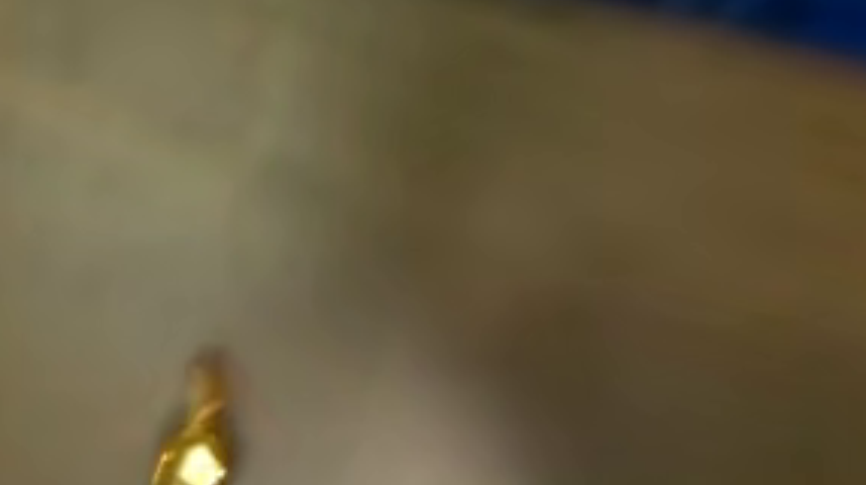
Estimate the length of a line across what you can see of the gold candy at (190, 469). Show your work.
Actual size ≈ 2.0 cm
Edges: (155, 465), (230, 475)
Size in pixels = √((230 - 155)² + (475 - 465)²) = 76 px
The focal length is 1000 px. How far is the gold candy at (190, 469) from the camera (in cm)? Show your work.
Depth = focal length · actual size / size in pixels = 1000 · 2.0 / 76 = 26.3 cm
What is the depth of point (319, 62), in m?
0.25
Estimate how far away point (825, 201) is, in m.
0.25
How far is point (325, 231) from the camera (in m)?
0.25
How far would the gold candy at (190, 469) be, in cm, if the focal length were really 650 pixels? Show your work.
Depth = focal length · actual size / size in pixels = 650 · 2.0 / 76 = 17.1 cm
